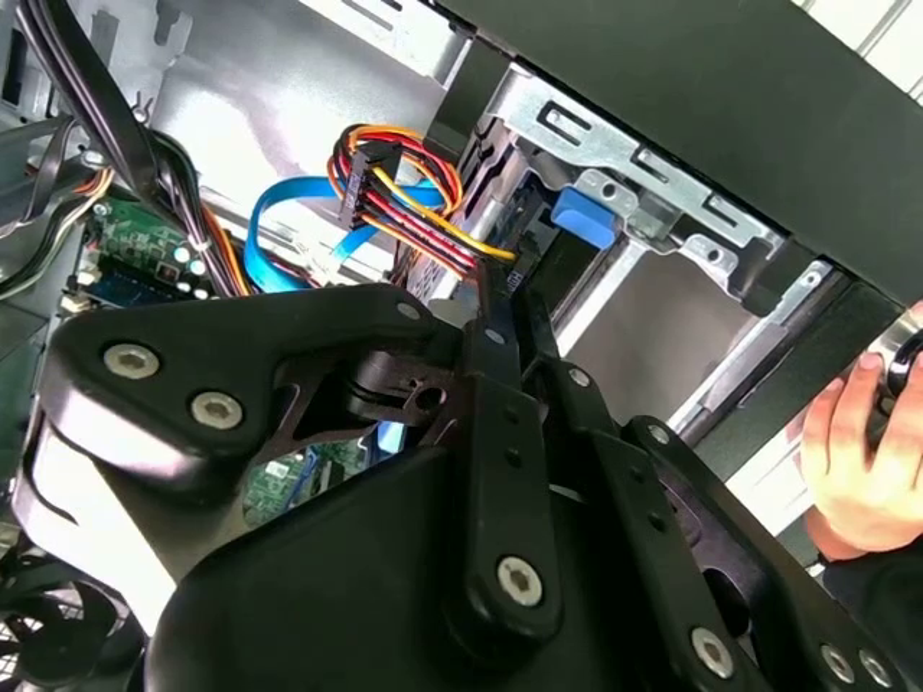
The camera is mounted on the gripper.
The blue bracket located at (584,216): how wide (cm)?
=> 1.0 centimeters
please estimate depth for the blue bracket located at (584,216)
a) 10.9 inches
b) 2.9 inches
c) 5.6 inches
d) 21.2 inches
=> c
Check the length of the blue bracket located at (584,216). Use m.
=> 0.018 meters
